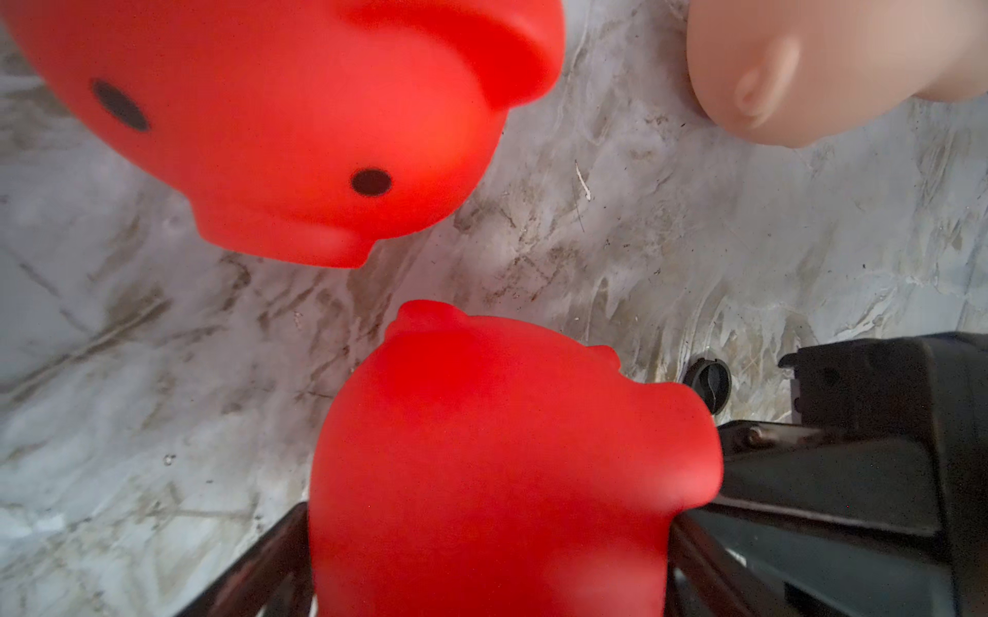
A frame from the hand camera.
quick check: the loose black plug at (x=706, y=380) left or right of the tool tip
Right.

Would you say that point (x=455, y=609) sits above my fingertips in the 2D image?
No.

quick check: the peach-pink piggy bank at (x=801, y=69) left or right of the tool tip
Right.

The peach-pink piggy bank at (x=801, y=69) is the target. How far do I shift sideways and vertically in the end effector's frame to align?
Right 11.9 cm, up 10.8 cm.

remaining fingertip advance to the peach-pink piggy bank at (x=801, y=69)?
9.5 cm.

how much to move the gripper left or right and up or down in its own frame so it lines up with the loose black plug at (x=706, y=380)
Right 13.5 cm, down 4.0 cm.

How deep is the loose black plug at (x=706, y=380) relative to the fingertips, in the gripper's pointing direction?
11.3 cm.

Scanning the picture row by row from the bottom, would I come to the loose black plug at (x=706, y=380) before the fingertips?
No.

